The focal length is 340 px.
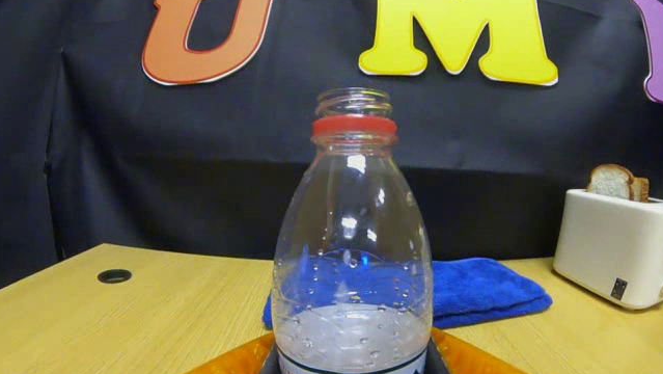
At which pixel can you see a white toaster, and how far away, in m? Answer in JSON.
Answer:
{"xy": [623, 247], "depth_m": 0.278}

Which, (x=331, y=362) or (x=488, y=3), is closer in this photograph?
(x=331, y=362)

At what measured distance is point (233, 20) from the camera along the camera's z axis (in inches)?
19.30

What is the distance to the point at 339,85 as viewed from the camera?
46.2 centimetres

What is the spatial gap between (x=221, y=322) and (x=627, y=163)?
67.2cm

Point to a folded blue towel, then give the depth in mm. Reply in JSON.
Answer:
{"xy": [480, 289], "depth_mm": 328}

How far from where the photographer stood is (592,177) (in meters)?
0.382

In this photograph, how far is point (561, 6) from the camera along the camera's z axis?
400 mm

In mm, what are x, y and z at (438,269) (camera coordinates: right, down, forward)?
(138, 122, 400)

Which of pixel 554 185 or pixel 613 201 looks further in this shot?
pixel 554 185

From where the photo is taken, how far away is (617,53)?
1.223 ft

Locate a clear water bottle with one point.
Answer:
(353, 308)

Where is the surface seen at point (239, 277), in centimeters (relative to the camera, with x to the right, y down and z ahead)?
(-12.9, 14.0, 42.5)

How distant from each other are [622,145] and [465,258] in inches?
14.49

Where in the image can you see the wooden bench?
(39, 340)

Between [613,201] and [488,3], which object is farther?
[488,3]

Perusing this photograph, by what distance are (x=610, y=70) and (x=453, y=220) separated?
0.429 metres

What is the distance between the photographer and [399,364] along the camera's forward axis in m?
0.091

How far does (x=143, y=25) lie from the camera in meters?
0.506

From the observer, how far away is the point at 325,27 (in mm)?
467

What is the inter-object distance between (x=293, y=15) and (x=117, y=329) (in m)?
0.552
